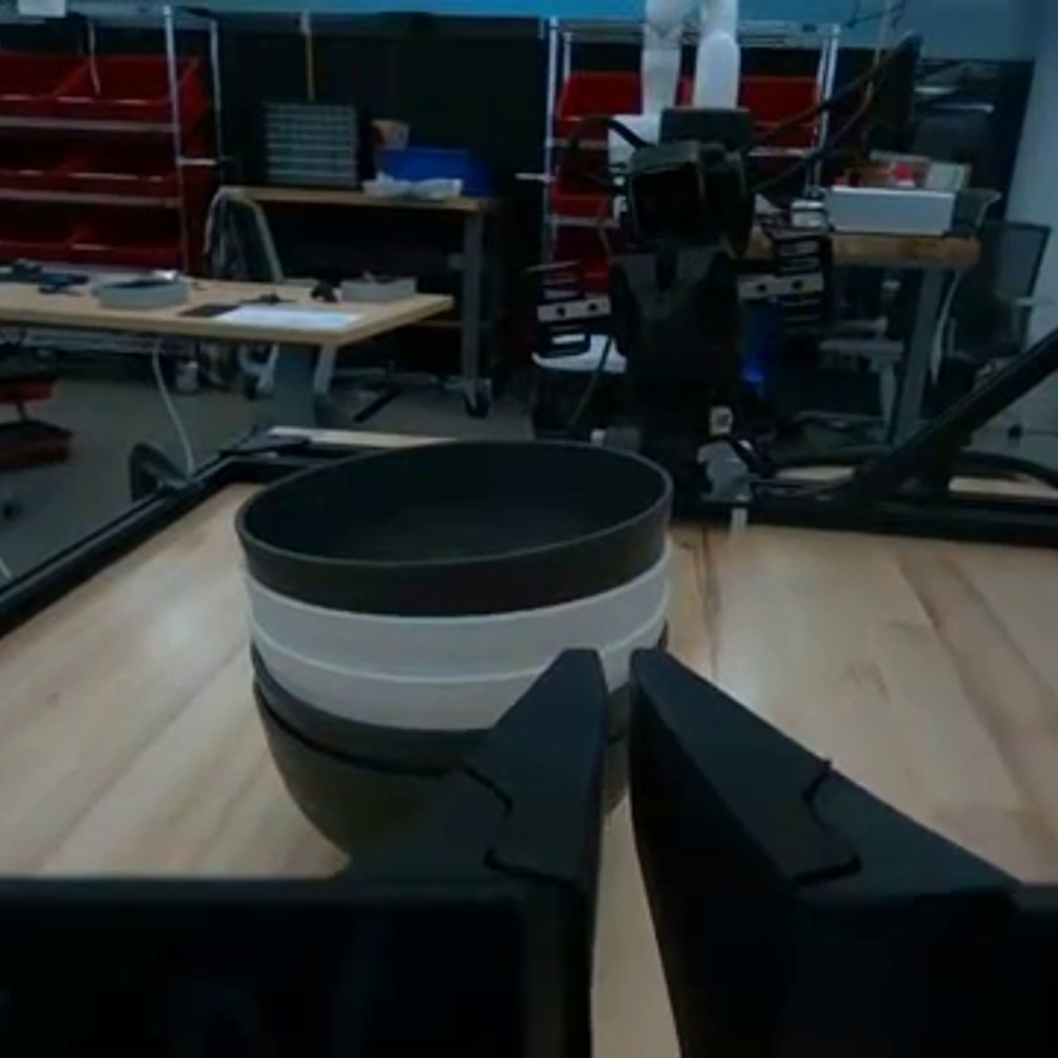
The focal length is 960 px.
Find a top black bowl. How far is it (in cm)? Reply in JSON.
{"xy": [468, 527], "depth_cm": 39.7}
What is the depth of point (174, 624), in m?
0.542
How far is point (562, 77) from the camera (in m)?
4.098
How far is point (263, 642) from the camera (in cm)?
30.3
